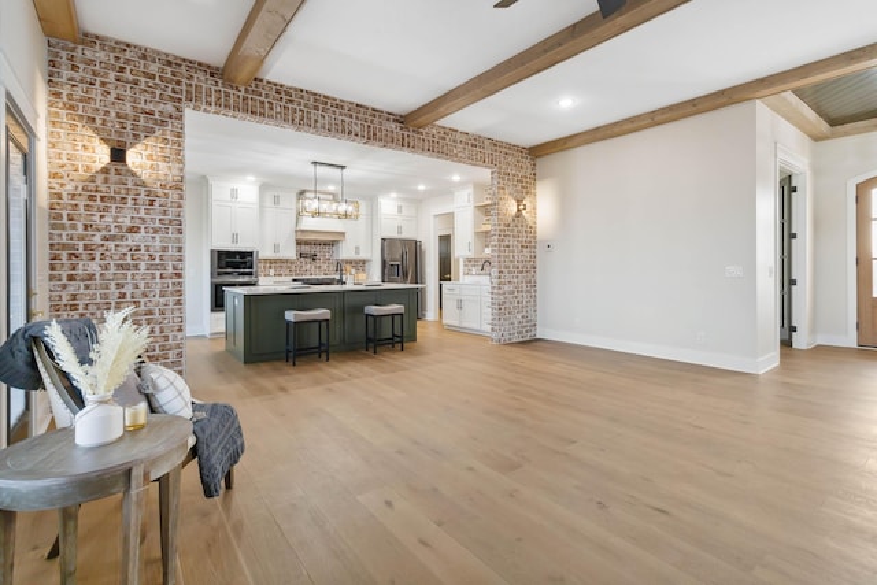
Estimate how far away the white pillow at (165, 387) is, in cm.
183.5
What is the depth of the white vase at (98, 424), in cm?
136.7
